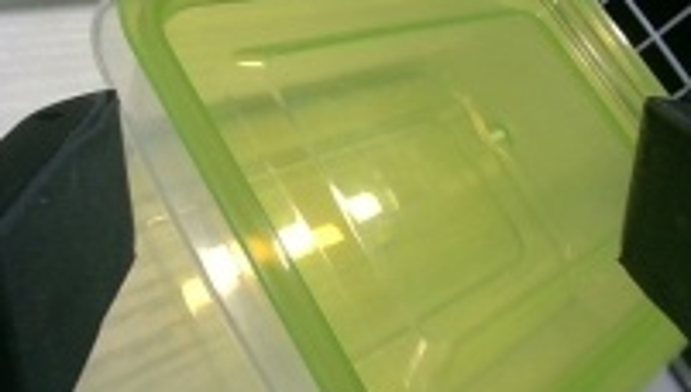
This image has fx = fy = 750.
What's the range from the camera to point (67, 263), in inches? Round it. 3
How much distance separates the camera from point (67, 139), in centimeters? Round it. 9
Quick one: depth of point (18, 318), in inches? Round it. 3
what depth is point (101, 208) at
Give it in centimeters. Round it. 10
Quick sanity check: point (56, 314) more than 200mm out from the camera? No.
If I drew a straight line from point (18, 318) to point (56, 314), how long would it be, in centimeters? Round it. 1
